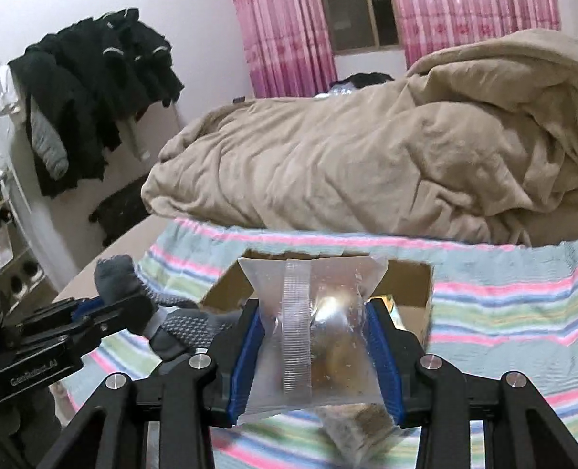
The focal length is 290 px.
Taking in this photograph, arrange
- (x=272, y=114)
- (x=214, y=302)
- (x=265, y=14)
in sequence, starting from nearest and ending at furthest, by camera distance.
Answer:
(x=214, y=302) < (x=272, y=114) < (x=265, y=14)

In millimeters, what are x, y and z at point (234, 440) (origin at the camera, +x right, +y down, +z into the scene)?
(-59, 205, 238)

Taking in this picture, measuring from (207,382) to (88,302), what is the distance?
16.3 cm

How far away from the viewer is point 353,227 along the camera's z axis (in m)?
0.481

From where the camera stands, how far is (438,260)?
0.376 metres

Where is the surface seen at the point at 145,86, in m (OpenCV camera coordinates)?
(-0.889, -0.884, 1.464)

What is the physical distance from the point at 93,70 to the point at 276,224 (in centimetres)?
140.4

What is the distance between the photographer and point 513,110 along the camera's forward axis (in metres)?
0.312

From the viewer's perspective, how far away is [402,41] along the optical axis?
209.2 centimetres

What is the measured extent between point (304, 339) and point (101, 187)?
2.004m

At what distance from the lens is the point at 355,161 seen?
0.460 m

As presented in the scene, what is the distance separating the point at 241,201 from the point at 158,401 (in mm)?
565

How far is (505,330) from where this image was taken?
0.276m

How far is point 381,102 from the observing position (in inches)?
23.14

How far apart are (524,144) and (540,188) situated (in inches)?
2.78

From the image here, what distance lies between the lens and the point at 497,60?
284mm

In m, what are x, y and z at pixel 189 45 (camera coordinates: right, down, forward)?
(-0.912, -1.647, 2.097)

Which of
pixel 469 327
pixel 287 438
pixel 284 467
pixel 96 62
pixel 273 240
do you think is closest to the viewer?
pixel 284 467

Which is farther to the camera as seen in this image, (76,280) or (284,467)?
(76,280)

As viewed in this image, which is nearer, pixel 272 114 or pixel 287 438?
pixel 287 438

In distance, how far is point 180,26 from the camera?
1946 mm

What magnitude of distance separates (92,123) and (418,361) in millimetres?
1539

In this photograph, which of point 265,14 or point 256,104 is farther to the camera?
point 265,14
